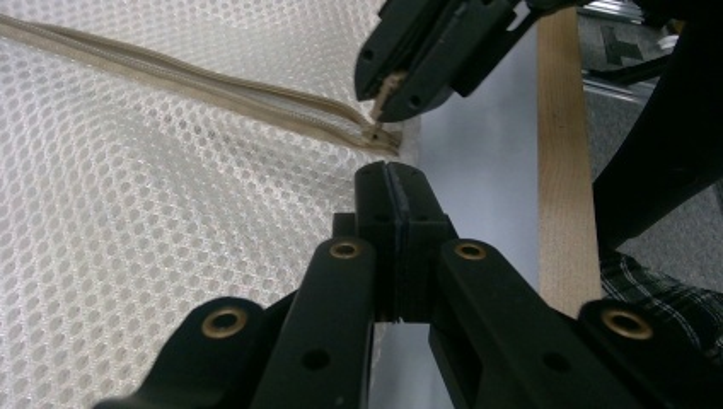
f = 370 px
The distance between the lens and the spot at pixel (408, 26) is 90 millimeters.
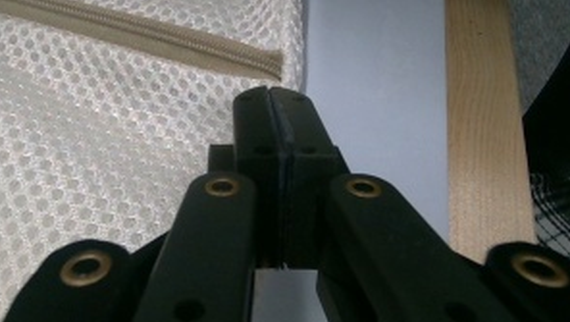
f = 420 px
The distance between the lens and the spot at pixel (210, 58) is 124 millimeters.
